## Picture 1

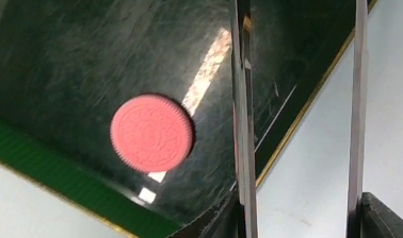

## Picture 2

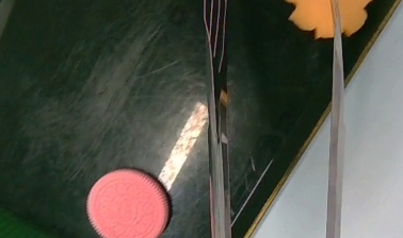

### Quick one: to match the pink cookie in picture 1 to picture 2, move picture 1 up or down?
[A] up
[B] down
B

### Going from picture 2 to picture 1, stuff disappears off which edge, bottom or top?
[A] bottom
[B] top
B

